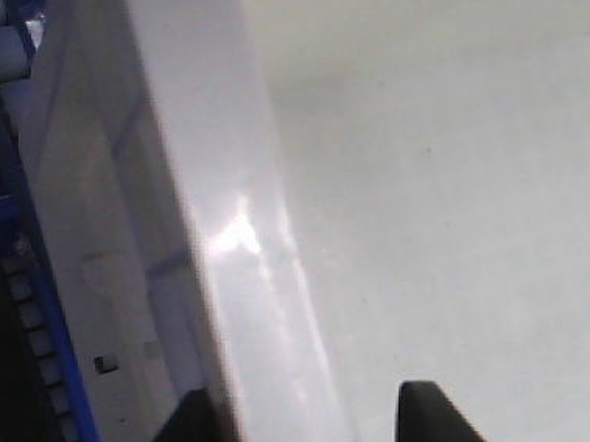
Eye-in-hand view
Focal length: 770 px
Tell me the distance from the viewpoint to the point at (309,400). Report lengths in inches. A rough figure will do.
Approx. 4 in
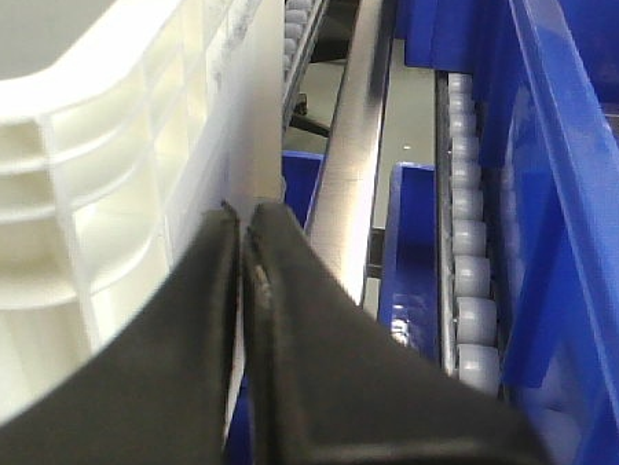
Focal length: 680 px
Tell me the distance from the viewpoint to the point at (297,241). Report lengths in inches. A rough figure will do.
Approx. 4 in
